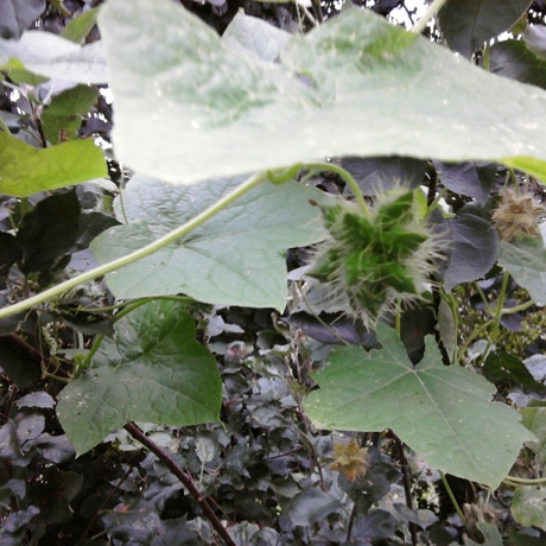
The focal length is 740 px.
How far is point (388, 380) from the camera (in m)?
0.227
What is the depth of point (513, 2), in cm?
21.0
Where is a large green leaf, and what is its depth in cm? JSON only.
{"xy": [213, 245], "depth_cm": 21.1}
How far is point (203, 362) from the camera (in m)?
0.233
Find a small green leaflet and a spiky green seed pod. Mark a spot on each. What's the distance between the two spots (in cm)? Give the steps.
Small green leaflet: pixel (419, 408), depth ≈ 21.4 cm
Spiky green seed pod: pixel (375, 254), depth ≈ 18.6 cm
Gap in the image plane ≈ 4.6 cm
Depth gap = 21.4 − 18.6 = 2.8 cm
Distance = √(gap in the image plane² + depth gap²) = √(4.6² + 2.8²) = 5.4 cm
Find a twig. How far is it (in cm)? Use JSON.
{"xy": [406, 488], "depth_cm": 30.4}
